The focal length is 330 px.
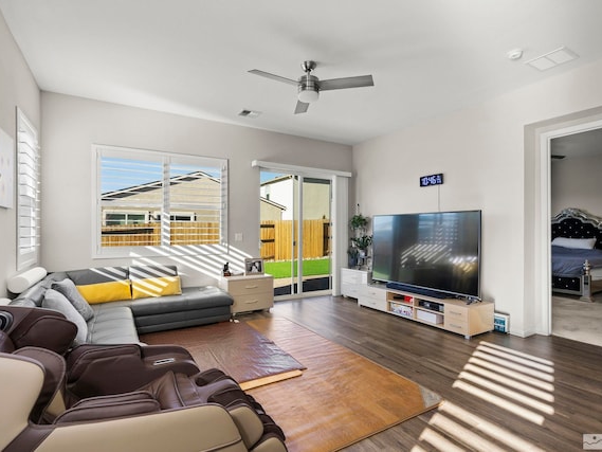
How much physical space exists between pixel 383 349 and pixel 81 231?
12.6 ft

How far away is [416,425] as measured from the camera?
2.07 m

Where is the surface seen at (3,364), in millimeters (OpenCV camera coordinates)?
(-698, 326, 795)

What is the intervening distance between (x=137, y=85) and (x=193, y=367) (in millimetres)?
3410

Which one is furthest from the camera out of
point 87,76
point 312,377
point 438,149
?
point 438,149

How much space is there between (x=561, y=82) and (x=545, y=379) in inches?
114

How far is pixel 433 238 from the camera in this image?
4.29 meters

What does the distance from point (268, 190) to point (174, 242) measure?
1.77 meters

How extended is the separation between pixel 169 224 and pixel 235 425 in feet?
13.6

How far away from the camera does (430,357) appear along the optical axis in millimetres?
3158

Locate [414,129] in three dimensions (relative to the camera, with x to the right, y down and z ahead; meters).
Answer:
(1.75, -1.49, 5.06)

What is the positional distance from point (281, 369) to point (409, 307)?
224 cm

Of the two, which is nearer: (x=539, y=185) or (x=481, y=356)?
(x=481, y=356)

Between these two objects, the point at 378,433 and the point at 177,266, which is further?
the point at 177,266

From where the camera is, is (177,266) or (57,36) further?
(177,266)

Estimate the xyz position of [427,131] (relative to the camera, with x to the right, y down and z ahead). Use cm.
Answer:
(187, -139, 483)

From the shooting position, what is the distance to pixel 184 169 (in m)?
4.80

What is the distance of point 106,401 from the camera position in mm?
989

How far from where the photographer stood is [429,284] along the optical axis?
4.30m

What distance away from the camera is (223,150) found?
5069 millimetres

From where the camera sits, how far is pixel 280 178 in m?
5.78

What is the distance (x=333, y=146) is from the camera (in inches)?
242

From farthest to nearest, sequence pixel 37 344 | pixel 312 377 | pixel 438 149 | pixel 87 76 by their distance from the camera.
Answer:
pixel 438 149, pixel 87 76, pixel 312 377, pixel 37 344
